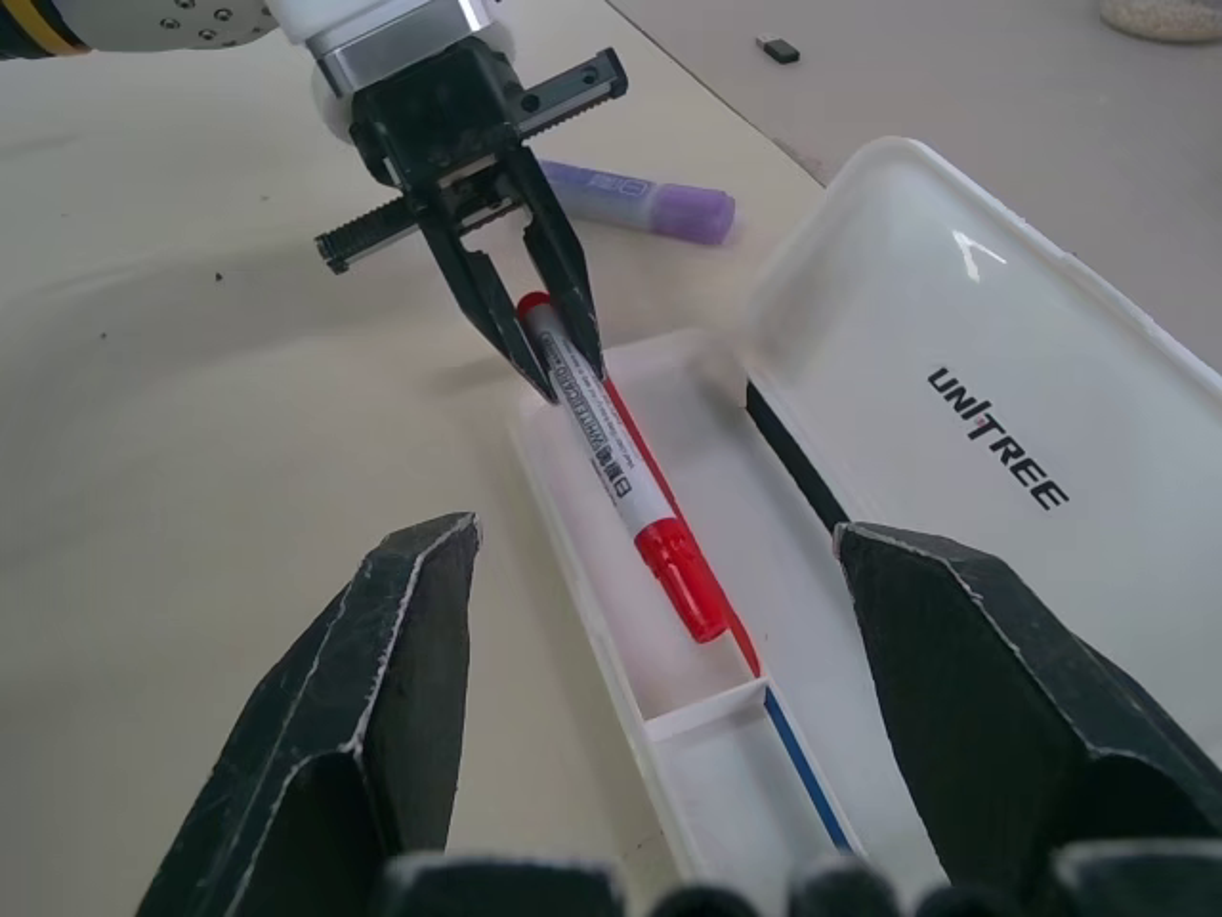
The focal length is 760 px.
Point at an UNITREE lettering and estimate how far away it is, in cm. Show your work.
Pixel: (986, 430)
Edge pixels: (937, 369), (1052, 507)
Apparent size = √((1052 - 937)² + (507 - 369)²) = 180 px
True size ≈ 5.1 cm
Distance from the camera = focal length · true size / apparent size = 760 · 5.1 / 180 = 21.5 cm
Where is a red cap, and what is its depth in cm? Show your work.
Pixel: (669, 549)
Edge pixels: (654, 524), (722, 633)
Apparent size = √((722 - 654)² + (633 - 524)²) = 128 px
True size ≈ 3.3 cm
Distance from the camera = focal length · true size / apparent size = 760 · 3.3 / 128 = 19.6 cm
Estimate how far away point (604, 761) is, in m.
0.202
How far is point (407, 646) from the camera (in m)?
0.071
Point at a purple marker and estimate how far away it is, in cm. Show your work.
Pixel: (697, 214)
Edge pixels: (631, 227), (639, 178)
Apparent size = √((639 - 631)² + (227 - 178)²) = 50 px
True size ≈ 2.3 cm
Distance from the camera = focal length · true size / apparent size = 760 · 2.3 / 50 = 35.0 cm
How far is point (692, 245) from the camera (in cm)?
34.2
